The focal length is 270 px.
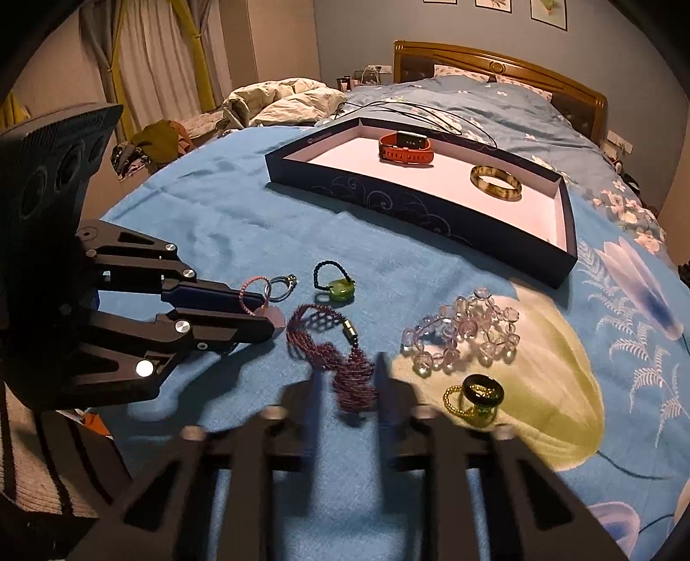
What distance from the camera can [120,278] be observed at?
4.18 inches

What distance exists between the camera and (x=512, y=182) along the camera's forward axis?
9.59 inches

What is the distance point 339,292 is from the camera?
0.503 feet

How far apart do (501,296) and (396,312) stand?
72 mm

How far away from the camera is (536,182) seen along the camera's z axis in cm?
23.9

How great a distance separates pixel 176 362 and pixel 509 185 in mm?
343

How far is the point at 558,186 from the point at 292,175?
1.027 feet

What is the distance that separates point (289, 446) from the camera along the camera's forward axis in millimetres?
69

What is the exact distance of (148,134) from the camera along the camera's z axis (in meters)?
1.269

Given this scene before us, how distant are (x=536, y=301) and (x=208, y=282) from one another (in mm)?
205

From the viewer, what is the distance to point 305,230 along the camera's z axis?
0.203m

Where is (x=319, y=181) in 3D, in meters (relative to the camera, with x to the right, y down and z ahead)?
(-0.024, -0.108, 0.225)

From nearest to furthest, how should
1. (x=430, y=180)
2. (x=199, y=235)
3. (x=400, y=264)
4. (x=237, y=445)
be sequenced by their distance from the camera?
(x=237, y=445), (x=400, y=264), (x=199, y=235), (x=430, y=180)

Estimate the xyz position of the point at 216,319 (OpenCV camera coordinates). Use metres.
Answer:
(-0.062, 0.010, 0.116)

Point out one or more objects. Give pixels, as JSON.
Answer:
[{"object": "bunched purple beaded bracelet", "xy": [341, 367]}]

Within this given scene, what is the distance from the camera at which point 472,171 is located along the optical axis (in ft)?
0.806

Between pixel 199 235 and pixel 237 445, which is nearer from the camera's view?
pixel 237 445

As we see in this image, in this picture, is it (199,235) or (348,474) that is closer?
(348,474)
